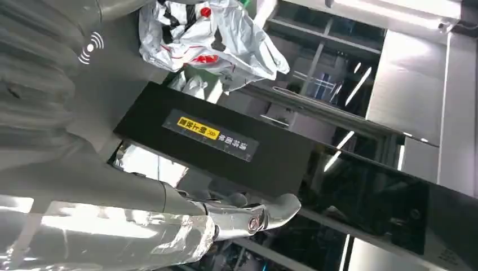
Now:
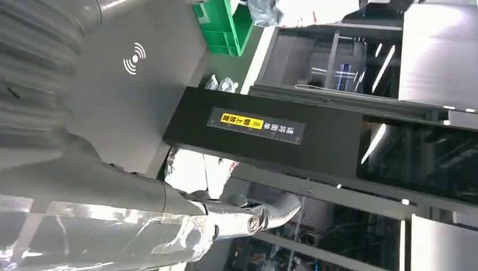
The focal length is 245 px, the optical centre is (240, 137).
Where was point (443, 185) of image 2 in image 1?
[369, 221]
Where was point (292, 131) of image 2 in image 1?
[245, 147]
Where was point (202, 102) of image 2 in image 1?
[161, 102]
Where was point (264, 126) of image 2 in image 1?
[219, 137]
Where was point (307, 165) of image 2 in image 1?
[252, 183]
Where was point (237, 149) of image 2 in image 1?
[189, 157]
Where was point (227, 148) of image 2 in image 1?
[179, 154]
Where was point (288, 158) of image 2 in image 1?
[236, 174]
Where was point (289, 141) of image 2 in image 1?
[240, 157]
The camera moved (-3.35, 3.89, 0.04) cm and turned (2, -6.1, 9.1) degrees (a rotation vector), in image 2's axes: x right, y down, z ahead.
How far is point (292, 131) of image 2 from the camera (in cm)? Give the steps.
In image 1: (245, 147)
Lens distortion: small
Without the rotation = (245, 147) rotated by (-2, 6.1, -9.1) degrees = (273, 153)
Shift in y = 153 - 131 = 22 px
Pixels from centre = 153 - 137 = 16 px
Depth = (focal length * move down - pixels from centre * move ahead) / shift = (245 * 3.89 - 16 * 0.04) / 22 = (953.05 - 0.64) / 22 = 952.41 / 22 = 43.3 cm
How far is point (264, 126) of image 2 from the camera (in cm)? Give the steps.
In image 1: (219, 137)
Lens distortion: small
Without the rotation = (219, 137) rotated by (-2, 6.1, -9.1) degrees = (246, 147)
Shift in y = 147 - 126 = 21 px
Pixels from centre = 147 - 137 = 10 px
Depth = (focal length * move down - pixels from centre * move ahead) / shift = (245 * 3.89 - 10 * 0.04) / 21 = (953.05 - 0.4) / 21 = 952.65 / 21 = 45.4 cm
